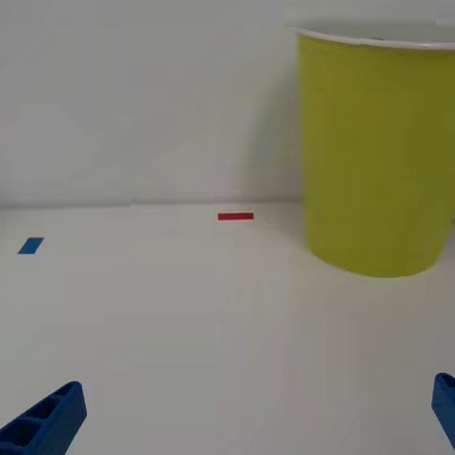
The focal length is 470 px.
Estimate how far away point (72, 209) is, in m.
0.619
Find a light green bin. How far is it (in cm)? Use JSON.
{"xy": [396, 155], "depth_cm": 41.0}
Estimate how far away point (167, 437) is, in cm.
32.1
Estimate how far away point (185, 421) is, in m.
0.335
